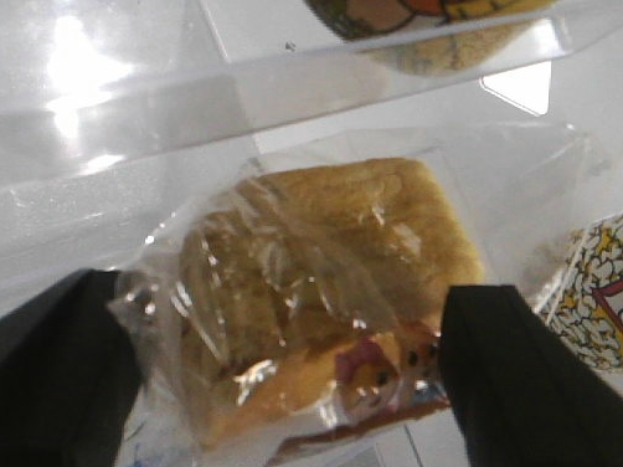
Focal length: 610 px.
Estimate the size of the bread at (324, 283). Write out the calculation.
Real span ≈ 5.4 cm
Opposite edges: (306, 169), (348, 424)
Apparent span = √((348 − 306)² + (424 − 169)²) = 258 px
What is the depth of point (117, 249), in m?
0.292
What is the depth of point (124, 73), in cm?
32.4
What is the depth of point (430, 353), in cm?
12.0
